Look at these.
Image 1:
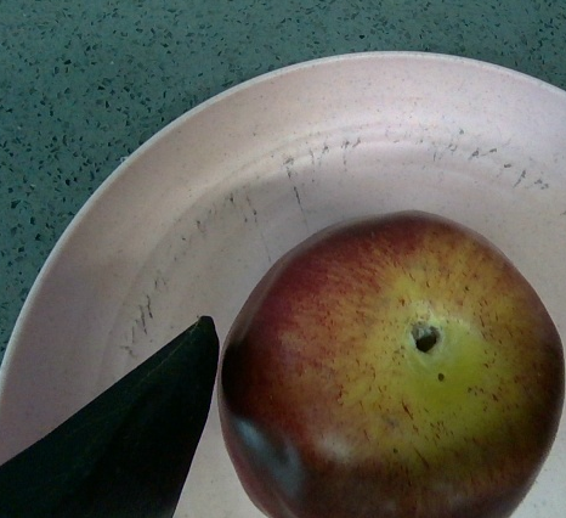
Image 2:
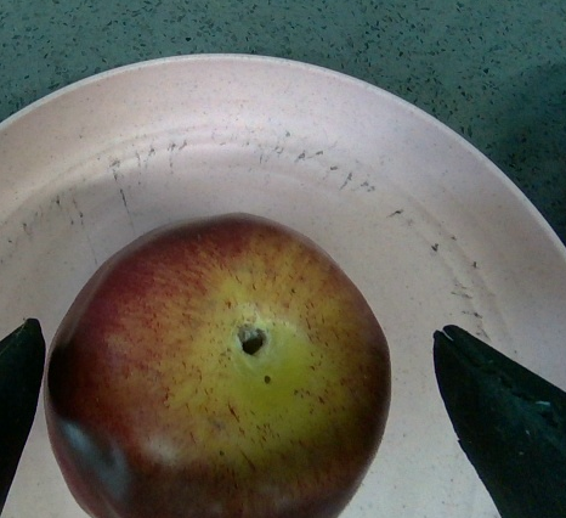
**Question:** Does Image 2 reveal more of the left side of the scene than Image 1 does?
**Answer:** no

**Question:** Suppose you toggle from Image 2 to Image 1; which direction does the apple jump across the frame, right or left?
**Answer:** right

